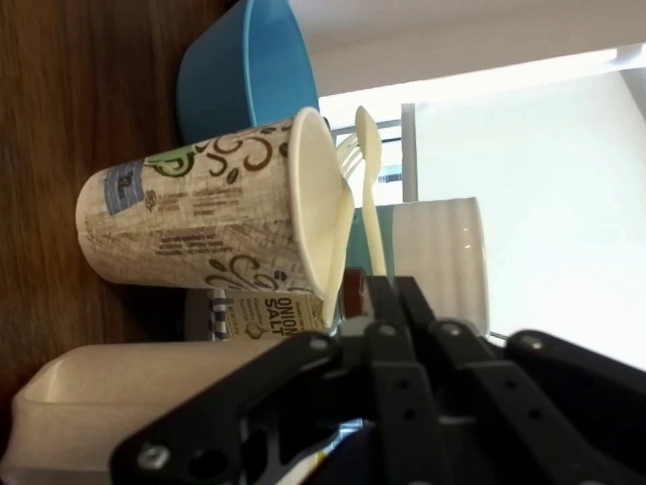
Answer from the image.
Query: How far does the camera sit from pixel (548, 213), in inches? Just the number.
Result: 50.0
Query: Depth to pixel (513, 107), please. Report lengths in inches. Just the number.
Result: 58.0
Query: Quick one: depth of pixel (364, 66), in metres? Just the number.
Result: 1.729
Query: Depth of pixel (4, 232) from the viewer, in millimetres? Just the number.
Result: 196
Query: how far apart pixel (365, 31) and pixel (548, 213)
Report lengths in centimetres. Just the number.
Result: 91.1
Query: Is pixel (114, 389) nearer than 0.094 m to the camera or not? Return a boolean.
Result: False
